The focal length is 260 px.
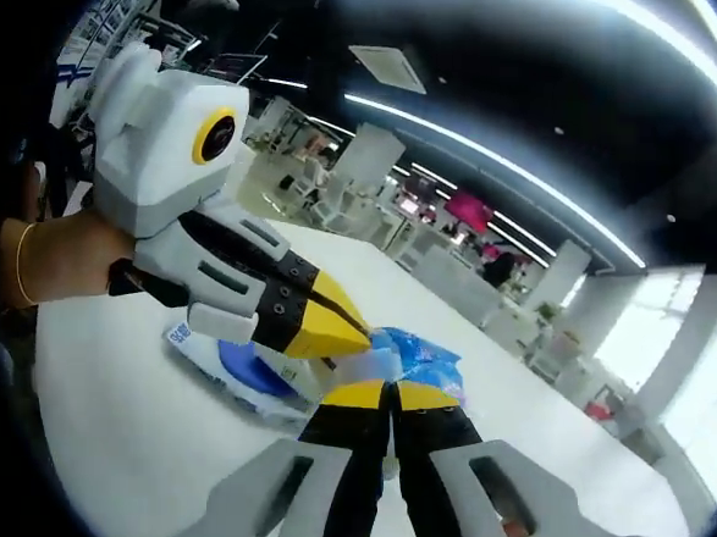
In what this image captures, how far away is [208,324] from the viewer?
9.3cm

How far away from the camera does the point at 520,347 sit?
2.829 meters

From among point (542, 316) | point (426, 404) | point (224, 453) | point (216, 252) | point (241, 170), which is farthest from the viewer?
point (542, 316)

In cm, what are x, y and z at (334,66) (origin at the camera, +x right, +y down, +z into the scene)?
(-56.7, -367.7, 366.5)

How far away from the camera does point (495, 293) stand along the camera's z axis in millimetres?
1194

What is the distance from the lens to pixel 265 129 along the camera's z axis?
4.511 meters

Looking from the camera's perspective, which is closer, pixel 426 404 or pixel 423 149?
pixel 426 404

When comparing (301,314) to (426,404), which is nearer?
(426,404)

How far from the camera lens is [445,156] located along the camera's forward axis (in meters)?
4.631

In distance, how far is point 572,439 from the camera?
0.436 metres

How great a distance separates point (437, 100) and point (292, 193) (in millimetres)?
2665

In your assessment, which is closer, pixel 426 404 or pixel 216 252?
pixel 426 404

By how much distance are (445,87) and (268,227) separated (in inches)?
149.46

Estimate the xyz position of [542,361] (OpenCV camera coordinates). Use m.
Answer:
(2.201, 1.159, 2.408)

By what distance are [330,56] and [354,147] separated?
1952 millimetres

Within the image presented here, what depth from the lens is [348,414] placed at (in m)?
0.080

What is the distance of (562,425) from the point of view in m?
0.502

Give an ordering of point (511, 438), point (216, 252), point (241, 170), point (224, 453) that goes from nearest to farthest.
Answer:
point (216, 252), point (224, 453), point (511, 438), point (241, 170)

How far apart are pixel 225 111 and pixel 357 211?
10.800 ft

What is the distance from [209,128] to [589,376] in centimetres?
376.0

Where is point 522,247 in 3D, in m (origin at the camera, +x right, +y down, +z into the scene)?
(3.339, -0.442, 4.547)

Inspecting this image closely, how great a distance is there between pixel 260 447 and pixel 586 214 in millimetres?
4564

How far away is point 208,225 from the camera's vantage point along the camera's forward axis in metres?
0.119
